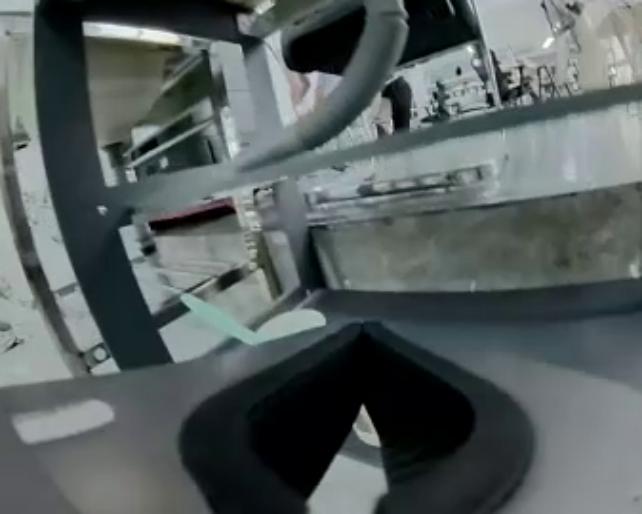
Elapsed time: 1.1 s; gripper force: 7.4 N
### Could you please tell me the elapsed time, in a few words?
1.1 s elapsed

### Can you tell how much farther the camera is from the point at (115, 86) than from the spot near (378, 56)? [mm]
about 248 millimetres

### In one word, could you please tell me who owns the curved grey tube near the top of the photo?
Unknown

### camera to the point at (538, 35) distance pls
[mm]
about 3276 millimetres

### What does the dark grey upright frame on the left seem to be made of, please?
It seems to be made of painted metal, though I can't be certain.

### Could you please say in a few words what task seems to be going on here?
Possibly handling a pale green item

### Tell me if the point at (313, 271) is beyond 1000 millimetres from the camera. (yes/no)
no

